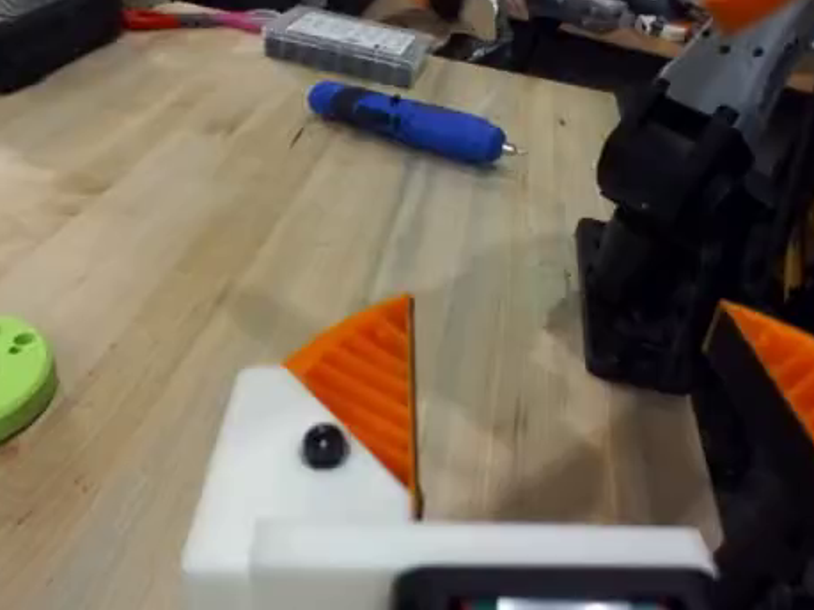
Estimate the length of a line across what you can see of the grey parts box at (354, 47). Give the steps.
Physical size ≈ 19.7 cm
Endpoints: (266, 27), (423, 63)
Size in the image = sqrt((423 - 266)^2 + (63 - 27)^2) = 161 px
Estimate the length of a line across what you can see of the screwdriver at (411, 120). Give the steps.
Physical size ≈ 4.7 cm
Endpoints: (404, 146), (417, 100)
Size in the image = sqrt((417 - 404)^2 + (146 - 100)^2) = 48 px
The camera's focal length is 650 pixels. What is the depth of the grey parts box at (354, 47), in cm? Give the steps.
Depth = focal length * physical size / size in the image = 650 * 19.7 / 161 = 79.5 cm
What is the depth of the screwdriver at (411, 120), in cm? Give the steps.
Depth = focal length * physical size / size in the image = 650 * 4.7 / 48 = 63.6 cm
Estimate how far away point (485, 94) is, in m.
0.819
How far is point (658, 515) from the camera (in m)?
0.349
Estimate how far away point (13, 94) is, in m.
0.614
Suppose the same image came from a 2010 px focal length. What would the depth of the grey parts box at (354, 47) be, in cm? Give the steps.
Depth = focal length * physical size / size in the image = 2010 * 19.7 / 161 = 245.9 cm
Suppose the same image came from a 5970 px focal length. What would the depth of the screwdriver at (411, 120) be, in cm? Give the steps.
Depth = focal length * physical size / size in the image = 5970 * 4.7 / 48 = 584.6 cm
